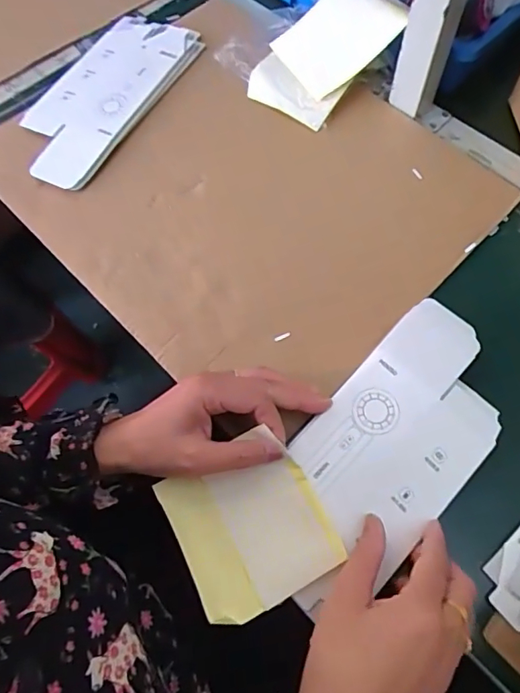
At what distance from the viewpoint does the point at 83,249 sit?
0.53m

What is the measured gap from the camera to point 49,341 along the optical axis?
1.10 m

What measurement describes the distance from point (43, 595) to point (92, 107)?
21.05 inches

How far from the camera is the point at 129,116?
586 mm

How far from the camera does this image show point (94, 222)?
0.53 metres

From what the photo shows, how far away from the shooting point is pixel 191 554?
14.87 inches

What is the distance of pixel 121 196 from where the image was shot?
55.2cm

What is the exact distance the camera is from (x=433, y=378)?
0.43 m

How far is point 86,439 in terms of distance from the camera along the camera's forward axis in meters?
0.40

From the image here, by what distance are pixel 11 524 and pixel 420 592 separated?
250 millimetres

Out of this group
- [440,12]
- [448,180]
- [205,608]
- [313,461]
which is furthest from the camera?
[448,180]

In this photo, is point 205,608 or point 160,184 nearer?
point 205,608

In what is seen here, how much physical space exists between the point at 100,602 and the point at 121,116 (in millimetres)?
511

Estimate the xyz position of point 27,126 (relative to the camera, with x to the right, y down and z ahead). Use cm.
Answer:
(-27.7, -26.3, 59.0)

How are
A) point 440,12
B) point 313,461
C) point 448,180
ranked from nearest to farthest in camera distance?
1. point 313,461
2. point 440,12
3. point 448,180

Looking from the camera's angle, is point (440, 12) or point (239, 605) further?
point (440, 12)

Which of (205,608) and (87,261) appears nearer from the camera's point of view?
(205,608)

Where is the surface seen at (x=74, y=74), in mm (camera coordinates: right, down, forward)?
(-235, -346, 620)

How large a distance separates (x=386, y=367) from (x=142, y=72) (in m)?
0.49

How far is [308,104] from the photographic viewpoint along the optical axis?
57.9cm

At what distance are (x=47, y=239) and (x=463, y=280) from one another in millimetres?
438

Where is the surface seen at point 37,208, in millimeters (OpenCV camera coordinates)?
(-243, -152, 548)

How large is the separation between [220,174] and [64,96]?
0.23 metres
